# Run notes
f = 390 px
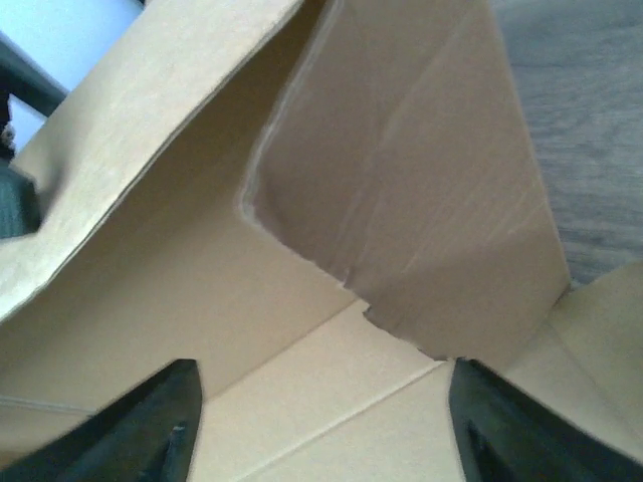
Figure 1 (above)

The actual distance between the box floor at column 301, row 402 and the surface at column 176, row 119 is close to 8.2 inches.
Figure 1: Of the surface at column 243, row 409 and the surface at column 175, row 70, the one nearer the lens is the surface at column 175, row 70.
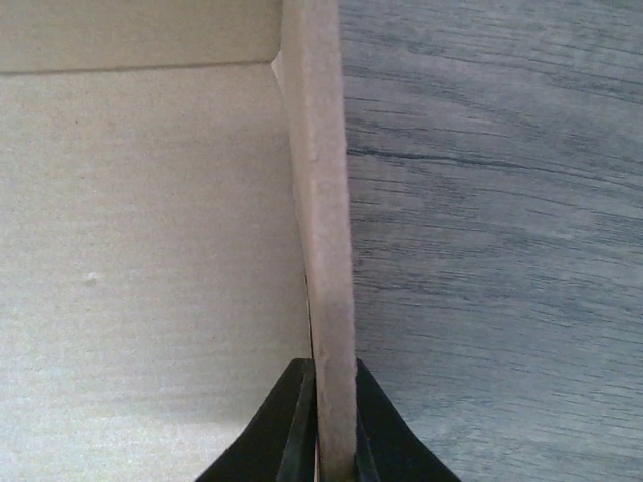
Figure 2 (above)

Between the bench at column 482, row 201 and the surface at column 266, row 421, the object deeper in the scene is the bench at column 482, row 201.
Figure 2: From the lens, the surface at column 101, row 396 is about 4.4 inches away.
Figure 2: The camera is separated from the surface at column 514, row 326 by 4.7 inches.
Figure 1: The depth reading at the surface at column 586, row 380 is 6.6 inches.
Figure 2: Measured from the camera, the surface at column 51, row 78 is 4.3 inches away.
